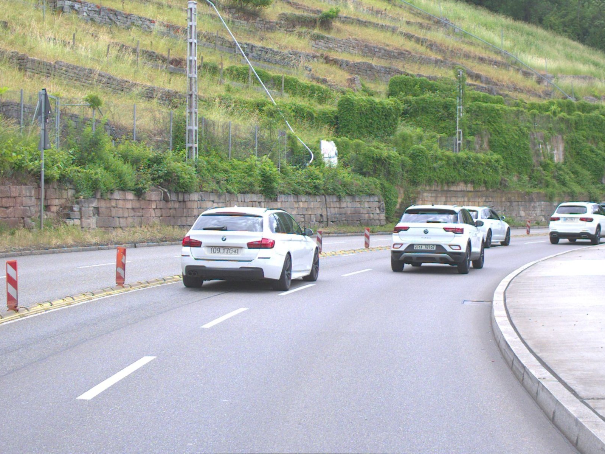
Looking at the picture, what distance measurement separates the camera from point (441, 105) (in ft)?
251

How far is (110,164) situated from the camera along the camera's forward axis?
132 ft

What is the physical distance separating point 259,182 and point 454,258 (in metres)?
22.1

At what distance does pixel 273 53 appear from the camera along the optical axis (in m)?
71.4

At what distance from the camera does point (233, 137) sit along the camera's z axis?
51.2 meters

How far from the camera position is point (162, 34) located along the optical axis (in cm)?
6901

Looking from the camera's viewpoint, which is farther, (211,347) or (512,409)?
(211,347)

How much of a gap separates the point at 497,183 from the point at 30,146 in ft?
141

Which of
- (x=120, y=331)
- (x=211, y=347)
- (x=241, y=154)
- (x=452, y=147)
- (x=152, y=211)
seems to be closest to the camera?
(x=211, y=347)

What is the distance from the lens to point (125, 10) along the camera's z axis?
224 ft

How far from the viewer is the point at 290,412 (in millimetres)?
9850

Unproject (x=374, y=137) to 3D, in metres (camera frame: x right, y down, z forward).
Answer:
(3.75, -4.61, 67.50)

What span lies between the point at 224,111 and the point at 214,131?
10034mm

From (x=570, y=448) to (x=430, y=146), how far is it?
59.0 metres

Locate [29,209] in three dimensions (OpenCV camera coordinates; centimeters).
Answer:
(-728, -46, 3447)

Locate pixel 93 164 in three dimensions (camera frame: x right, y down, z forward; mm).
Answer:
(-6561, -1942, 40566)

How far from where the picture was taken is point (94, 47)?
59602 mm

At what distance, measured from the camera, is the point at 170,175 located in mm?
44033

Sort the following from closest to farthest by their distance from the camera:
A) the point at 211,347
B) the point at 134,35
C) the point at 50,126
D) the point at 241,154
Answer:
the point at 211,347 < the point at 50,126 < the point at 241,154 < the point at 134,35

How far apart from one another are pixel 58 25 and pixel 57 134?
2543 centimetres

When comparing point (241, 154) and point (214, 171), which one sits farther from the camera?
point (241, 154)

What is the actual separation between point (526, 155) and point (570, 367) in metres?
68.7

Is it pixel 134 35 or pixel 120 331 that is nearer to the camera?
pixel 120 331
